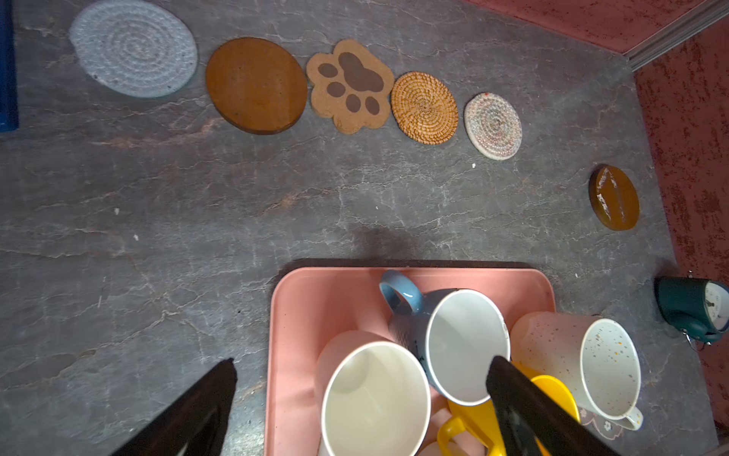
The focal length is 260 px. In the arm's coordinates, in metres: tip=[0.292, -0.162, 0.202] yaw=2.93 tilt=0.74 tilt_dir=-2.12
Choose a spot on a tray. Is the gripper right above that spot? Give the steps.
Tray: at (311, 308)
Where the gripper would land: (307, 319)
Gap right in the image: about 0.005 m
Gap up in the image: about 0.011 m
Image right, in the arm's axes = (cos(yaw), sin(yaw)) = (cos(2.93), sin(2.93)) = (-0.978, 0.210)
Image up, in the arm's axes = (-sin(yaw), cos(yaw)) = (-0.210, -0.978)
Move = gap right * image right + gap up * image up = 0.005 * (-0.978, 0.210) + 0.011 * (-0.210, -0.978) = (-0.007, -0.010) m
Goal = tip + move = (0.292, -0.162) + (-0.007, -0.010) = (0.285, -0.172) m
Length of the move = sqrt((-0.007)^2 + (-0.010)^2) = 0.012 m
Lined up (within 0.02 m)? 0.012 < 0.02, so yes
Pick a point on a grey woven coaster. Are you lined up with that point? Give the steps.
Grey woven coaster: at (134, 48)
Where the gripper would land: (307, 319)
Gap right in the image: about -0.189 m
Gap up in the image: about 0.259 m
Image right, in the arm's axes = (cos(yaw), sin(yaw)) = (cos(2.93), sin(2.93)) = (-0.978, 0.210)
Image up, in the arm's axes = (-sin(yaw), cos(yaw)) = (-0.210, -0.978)
Move = gap right * image right + gap up * image up = -0.189 * (-0.978, 0.210) + 0.259 * (-0.210, -0.978) = (0.130, -0.293) m
Goal = tip + move = (0.292, -0.162) + (0.130, -0.293) = (0.422, -0.455) m
Length of the move = sqrt(0.130^2 + (-0.293)^2) = 0.321 m
Lined up (within 0.02 m)? 0.321 >= 0.02, so no
